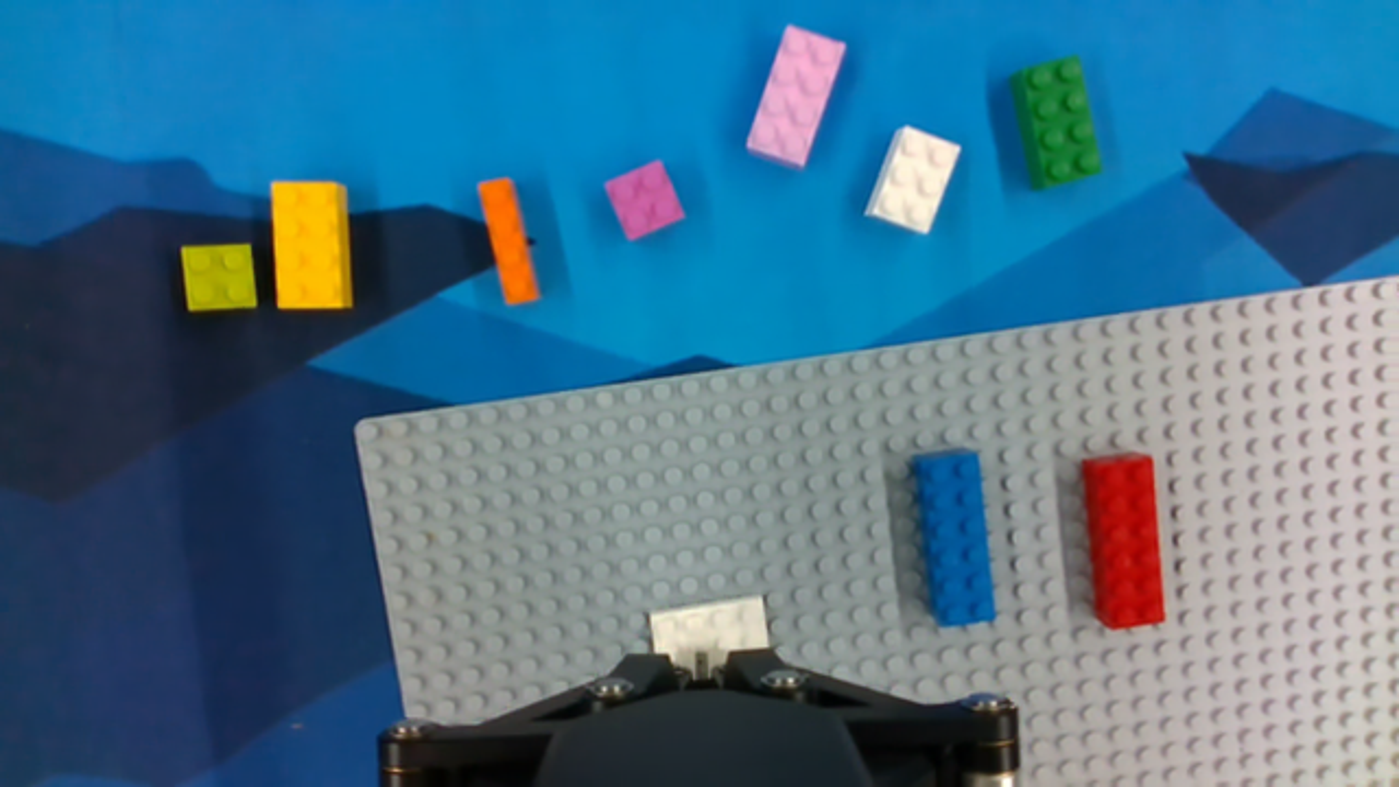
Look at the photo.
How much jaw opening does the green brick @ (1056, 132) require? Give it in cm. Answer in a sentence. The green brick @ (1056, 132) is roughly 1.8 centimetres across.
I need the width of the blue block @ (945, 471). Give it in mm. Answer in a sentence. The real width of the blue block @ (945, 471) is roughly 17 millimetres.
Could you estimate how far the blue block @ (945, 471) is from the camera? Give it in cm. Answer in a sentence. The z-distance from the camera to the blue block @ (945, 471) is 27.0 centimetres.
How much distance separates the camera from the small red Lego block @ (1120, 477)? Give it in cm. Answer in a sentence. The distance between the lens and the small red Lego block @ (1120, 477) is 27.4 centimetres.
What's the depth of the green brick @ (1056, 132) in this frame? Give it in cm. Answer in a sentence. From where the picture was taken, the green brick @ (1056, 132) is about 26.5 centimetres away.
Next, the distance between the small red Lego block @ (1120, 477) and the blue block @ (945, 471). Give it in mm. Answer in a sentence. The small red Lego block @ (1120, 477) and the blue block @ (945, 471) are 49 millimetres apart.
